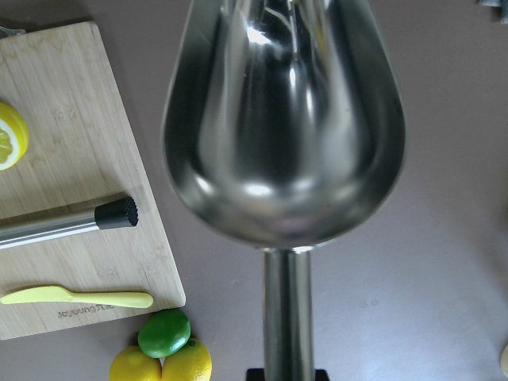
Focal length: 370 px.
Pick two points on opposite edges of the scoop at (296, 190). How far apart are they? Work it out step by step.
True size ≈ 8.1 cm
Edges: (176, 190), (390, 190)
Size in the image = 390 − 176 = 214 px
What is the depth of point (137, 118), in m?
0.37
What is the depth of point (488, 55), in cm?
37.4
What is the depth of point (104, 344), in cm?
49.5
